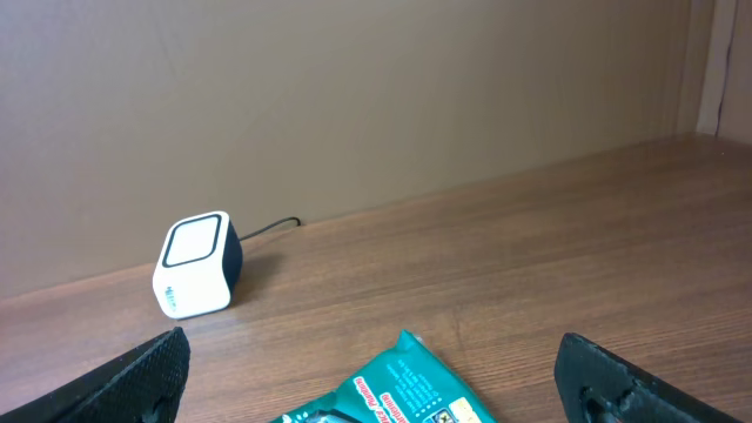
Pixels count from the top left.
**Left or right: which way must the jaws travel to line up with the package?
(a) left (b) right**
(b) right

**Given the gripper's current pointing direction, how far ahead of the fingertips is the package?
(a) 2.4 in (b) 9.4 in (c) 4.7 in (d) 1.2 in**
(c) 4.7 in

